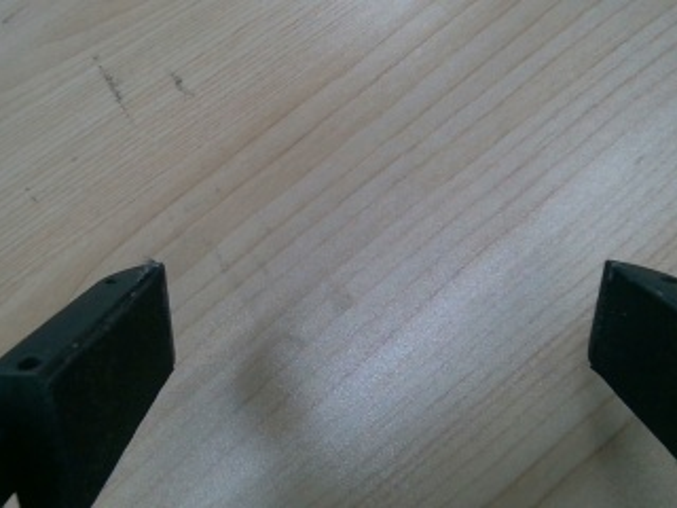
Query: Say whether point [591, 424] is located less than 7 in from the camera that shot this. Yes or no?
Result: yes
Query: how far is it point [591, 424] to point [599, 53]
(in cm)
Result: Straight line: 10.6 cm.
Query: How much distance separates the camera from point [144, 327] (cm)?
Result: I'd say 8.4 cm.
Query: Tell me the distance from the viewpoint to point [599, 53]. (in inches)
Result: The camera is 5.4 in from point [599, 53].
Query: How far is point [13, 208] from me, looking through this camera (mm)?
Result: Depth: 157 mm.
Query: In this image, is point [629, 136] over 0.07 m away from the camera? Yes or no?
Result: yes
